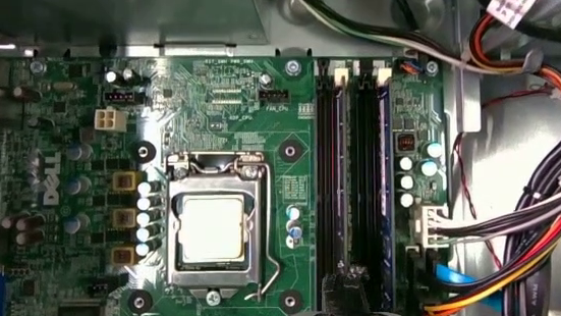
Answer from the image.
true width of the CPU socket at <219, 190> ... 46 mm
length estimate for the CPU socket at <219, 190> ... 67 mm
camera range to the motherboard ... 200 mm
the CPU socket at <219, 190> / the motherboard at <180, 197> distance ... 19 mm
